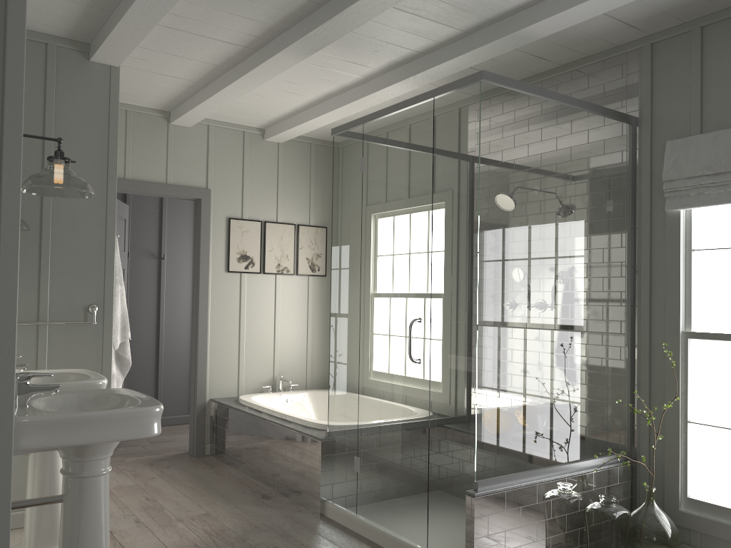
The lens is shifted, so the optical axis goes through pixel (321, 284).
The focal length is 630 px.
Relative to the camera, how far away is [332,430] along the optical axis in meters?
3.80

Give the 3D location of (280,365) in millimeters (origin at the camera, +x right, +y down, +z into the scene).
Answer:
(-359, 725, 5587)

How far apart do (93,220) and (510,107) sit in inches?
94.9

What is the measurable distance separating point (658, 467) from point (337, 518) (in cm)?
178

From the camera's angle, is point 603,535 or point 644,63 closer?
point 603,535

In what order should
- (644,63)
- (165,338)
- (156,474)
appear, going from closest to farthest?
(644,63), (156,474), (165,338)

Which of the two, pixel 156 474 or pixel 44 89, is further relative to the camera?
pixel 156 474

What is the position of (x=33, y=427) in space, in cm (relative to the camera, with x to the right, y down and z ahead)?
(-95, 47, 208)

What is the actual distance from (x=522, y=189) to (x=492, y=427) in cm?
114

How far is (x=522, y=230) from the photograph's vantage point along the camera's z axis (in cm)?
302

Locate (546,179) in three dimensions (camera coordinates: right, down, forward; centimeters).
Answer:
(112, -52, 312)

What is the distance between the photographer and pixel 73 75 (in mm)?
3687

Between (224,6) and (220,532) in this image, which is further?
(220,532)

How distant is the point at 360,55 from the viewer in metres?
3.82

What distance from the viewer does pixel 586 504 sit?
3.20 m

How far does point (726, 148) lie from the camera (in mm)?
3071

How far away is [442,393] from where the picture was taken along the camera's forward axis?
302 cm

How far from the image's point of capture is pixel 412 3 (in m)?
3.13

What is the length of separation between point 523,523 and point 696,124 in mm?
2182

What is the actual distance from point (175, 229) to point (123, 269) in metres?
1.06

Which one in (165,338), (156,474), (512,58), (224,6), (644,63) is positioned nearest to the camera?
(224,6)

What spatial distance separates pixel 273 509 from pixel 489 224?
222 cm

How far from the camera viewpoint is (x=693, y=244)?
327cm
